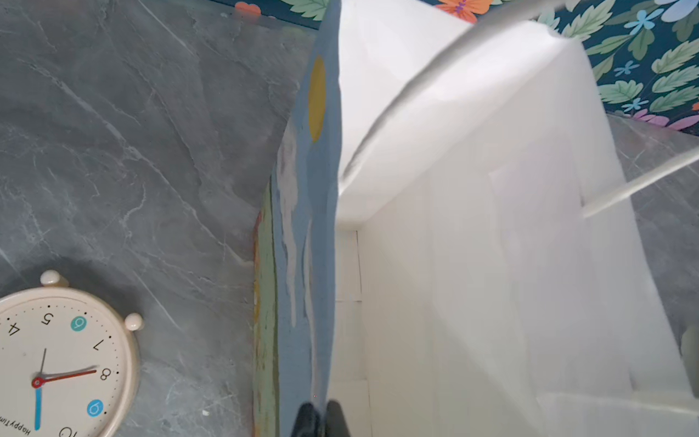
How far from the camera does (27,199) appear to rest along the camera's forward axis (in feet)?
0.98

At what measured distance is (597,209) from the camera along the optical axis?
15.8cm

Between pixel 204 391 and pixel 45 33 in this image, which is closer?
pixel 204 391

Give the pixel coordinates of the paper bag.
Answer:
(474, 279)

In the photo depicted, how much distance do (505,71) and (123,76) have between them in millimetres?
364

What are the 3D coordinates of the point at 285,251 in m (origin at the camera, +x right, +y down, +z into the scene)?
(-0.030, 0.014, 0.167)

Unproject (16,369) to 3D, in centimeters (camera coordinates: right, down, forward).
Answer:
(-23.5, 10.0, 24.4)

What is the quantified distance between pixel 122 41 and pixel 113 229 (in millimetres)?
194

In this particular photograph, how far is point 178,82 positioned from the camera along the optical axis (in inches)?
14.94

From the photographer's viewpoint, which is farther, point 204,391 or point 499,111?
point 204,391

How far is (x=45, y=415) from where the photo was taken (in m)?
0.24

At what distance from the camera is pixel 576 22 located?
0.49 metres

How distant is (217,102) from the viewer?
388 mm

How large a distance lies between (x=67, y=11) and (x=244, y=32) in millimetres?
182

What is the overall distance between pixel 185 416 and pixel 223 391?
3.4 cm

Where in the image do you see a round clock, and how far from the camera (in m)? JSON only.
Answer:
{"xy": [28, 381], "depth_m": 0.244}

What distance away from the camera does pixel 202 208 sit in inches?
13.74

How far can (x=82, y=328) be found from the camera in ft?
0.87
